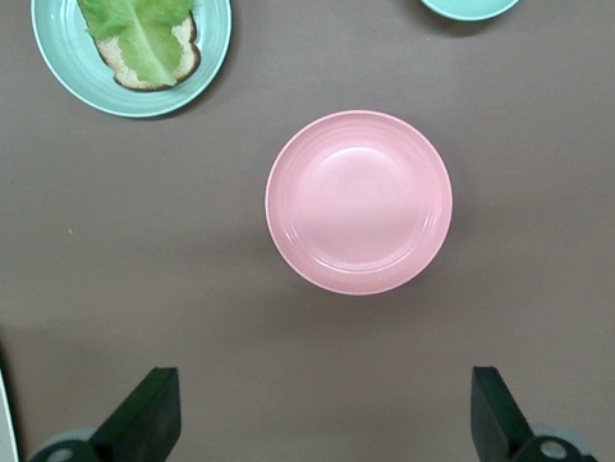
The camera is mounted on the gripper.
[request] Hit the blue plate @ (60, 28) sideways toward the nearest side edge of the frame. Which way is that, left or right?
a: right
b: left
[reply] b: left
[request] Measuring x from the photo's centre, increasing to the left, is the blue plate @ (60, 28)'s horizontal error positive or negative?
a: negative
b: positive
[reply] b: positive
